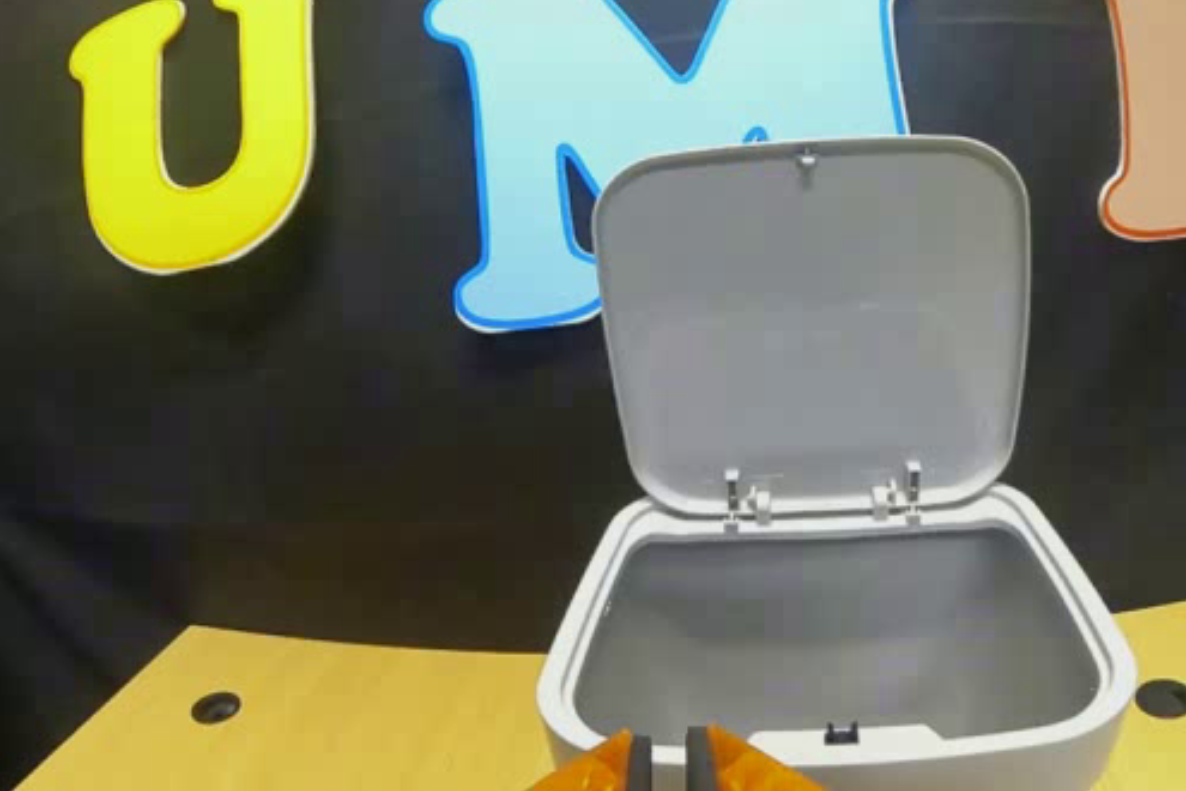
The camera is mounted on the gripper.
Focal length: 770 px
Planning a pinch grasp on the lid: how wide is it? ~18.9 centimeters
Give the depth of the lid relative to the camera. ~31.8 centimeters
